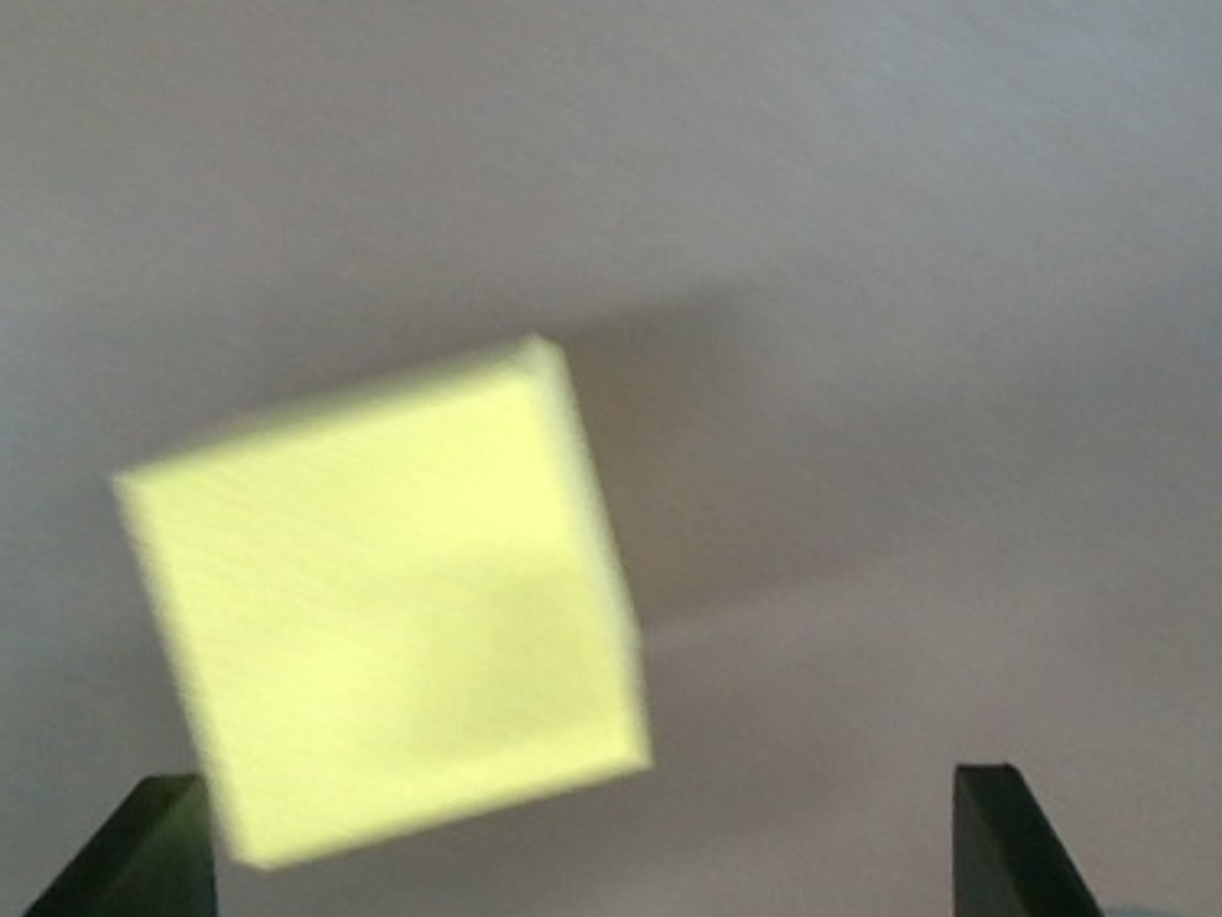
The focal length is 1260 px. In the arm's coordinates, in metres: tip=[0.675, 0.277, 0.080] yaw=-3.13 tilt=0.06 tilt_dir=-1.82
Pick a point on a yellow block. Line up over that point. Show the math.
Yellow block: at (385, 596)
Spot straight below the gripper: (590, 733)
Offset right in the image ≈ -0.029 m
Offset up in the image ≈ 0.022 m
Image right, in the arm's axes = (cos(yaw), sin(yaw)) = (cos(-3.13), sin(-3.13)) = (-1.000, -0.012)
Image up, in the arm's axes = (-sin(yaw), cos(yaw)) = (0.012, -1.000)
Move = offset right × image right + offset up × image up = -0.029 × (-1.000, -0.012) + 0.022 × (0.012, -1.000) = (0.029, -0.022) m
New position = tip + move = (0.675, 0.277) + (0.029, -0.022) = (0.704, 0.255) m
Length of the move = √(0.029² + (-0.022)²) = 0.036 m
Lined up before moving (within 0.02 m)? 0.036 ≥ 0.02, so no
